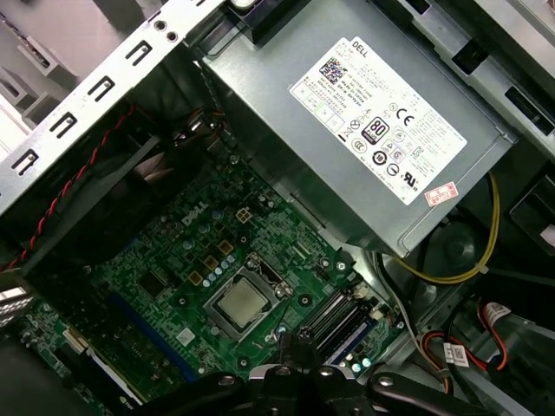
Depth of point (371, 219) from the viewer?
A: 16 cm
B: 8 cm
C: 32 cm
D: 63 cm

A: 16 cm

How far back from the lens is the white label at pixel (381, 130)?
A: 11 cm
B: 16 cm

B: 16 cm

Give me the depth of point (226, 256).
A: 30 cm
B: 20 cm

A: 30 cm

